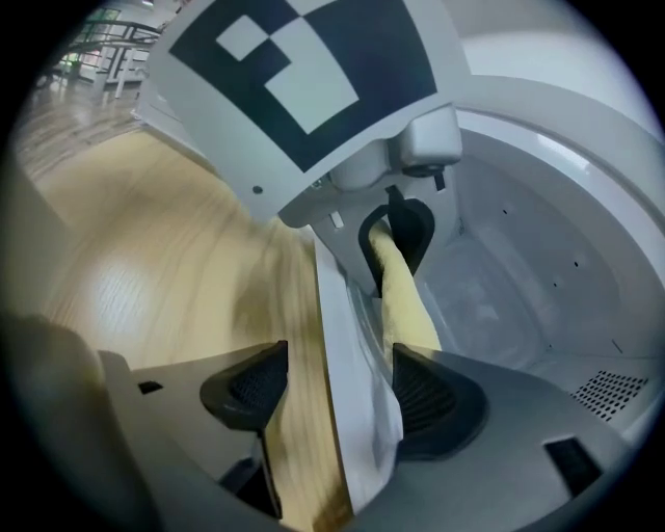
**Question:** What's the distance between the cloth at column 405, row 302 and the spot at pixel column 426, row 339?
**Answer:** Approximately 0.028 meters.

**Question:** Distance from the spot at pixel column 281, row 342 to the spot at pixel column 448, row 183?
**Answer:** Approximately 0.152 meters.

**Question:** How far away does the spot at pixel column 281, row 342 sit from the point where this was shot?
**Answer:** Approximately 0.073 meters.

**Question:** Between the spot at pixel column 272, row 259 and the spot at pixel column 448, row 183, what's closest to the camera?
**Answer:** The spot at pixel column 448, row 183.

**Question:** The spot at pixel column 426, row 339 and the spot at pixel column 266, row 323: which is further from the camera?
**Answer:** The spot at pixel column 266, row 323.

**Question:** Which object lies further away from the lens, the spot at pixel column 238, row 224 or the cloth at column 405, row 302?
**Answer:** The spot at pixel column 238, row 224.

